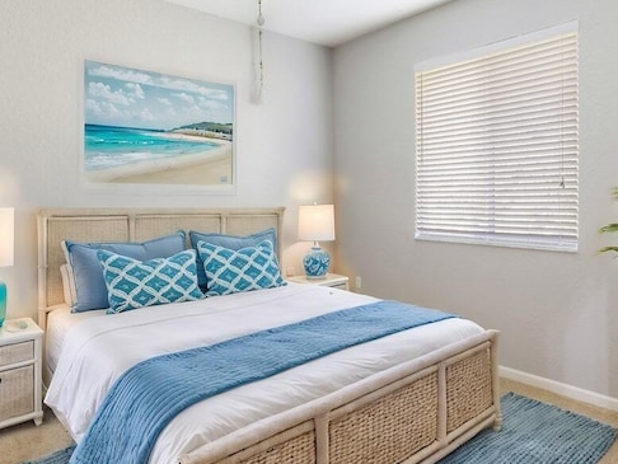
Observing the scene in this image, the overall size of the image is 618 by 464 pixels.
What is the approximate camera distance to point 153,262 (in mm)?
3044

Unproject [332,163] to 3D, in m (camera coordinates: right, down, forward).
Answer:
(0.25, -0.71, 4.70)

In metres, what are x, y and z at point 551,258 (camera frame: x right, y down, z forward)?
(1.63, 0.18, 2.99)

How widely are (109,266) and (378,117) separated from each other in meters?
2.57

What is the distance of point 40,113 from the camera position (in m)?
3.11

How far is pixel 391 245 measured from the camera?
4.15m

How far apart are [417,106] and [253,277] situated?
77.9 inches

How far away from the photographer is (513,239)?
10.5ft

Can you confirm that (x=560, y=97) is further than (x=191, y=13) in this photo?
No

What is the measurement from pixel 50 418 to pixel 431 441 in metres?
2.22

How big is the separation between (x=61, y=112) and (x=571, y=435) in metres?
3.71

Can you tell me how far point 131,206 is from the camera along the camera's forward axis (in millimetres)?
3508

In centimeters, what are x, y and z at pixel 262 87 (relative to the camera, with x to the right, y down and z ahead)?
(-41, -131, 411)

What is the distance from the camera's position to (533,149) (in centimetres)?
306

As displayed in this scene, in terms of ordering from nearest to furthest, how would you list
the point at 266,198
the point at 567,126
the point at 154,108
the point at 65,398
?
the point at 65,398 < the point at 567,126 < the point at 154,108 < the point at 266,198

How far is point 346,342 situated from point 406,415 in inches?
16.1

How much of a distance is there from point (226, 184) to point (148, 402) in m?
2.46

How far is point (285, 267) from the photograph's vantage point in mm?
4412

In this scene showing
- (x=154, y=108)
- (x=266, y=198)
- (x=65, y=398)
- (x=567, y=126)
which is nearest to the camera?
(x=65, y=398)

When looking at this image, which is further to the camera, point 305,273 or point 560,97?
point 305,273

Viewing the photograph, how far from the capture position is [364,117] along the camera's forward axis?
4.32 m

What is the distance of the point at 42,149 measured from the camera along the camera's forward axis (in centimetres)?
314

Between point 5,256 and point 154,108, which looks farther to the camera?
point 154,108
